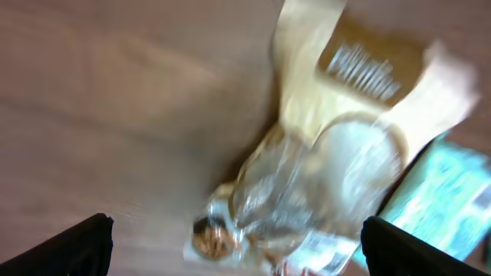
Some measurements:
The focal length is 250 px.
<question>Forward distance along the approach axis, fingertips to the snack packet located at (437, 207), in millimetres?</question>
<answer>77</answer>
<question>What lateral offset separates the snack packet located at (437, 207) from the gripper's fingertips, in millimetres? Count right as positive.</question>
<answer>147</answer>
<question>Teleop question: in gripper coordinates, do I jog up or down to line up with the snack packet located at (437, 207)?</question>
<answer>down</answer>
